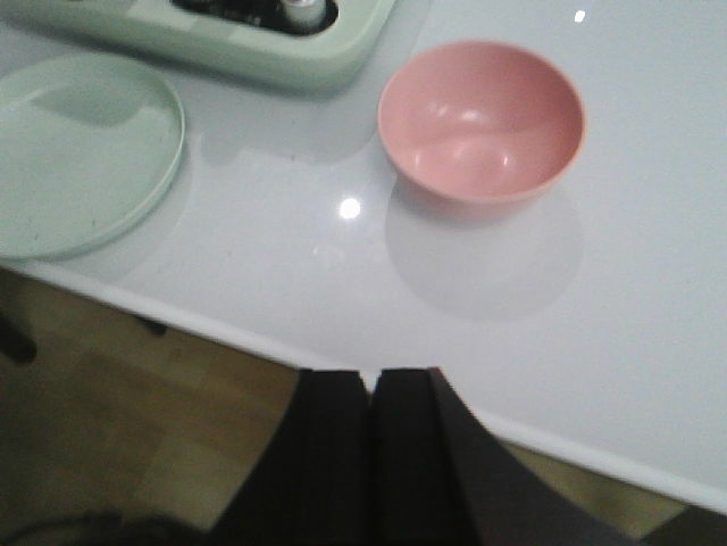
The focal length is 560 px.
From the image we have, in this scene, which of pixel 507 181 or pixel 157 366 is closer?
pixel 507 181

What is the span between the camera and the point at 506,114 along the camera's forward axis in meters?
0.406

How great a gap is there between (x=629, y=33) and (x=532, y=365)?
319 millimetres

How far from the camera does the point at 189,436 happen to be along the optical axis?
43.20 inches

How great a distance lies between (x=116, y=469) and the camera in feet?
3.531

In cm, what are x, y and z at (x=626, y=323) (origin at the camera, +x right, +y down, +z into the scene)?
(16.9, 4.0, 35.7)

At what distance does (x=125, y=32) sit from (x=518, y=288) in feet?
1.175

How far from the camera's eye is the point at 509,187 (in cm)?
39.3

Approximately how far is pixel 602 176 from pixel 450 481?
1.256 feet

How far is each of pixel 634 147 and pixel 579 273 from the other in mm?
121

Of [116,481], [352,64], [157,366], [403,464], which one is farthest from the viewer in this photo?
[157,366]

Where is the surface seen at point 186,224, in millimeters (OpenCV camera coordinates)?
(-125, -25, 406)

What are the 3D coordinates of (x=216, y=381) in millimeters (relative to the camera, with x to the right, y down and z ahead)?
(-294, 248, 1146)

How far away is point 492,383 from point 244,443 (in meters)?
0.848

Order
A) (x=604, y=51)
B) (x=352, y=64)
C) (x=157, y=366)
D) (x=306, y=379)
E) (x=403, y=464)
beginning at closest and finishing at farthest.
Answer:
(x=403, y=464), (x=306, y=379), (x=352, y=64), (x=604, y=51), (x=157, y=366)

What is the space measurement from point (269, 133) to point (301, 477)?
1.289ft

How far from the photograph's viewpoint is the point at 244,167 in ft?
1.405

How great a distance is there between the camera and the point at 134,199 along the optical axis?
1.349ft

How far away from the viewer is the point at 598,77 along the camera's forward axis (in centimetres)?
46.1

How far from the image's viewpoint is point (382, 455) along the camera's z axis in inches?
3.39

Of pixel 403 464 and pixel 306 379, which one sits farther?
pixel 306 379

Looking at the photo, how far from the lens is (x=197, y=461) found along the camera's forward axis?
1073mm
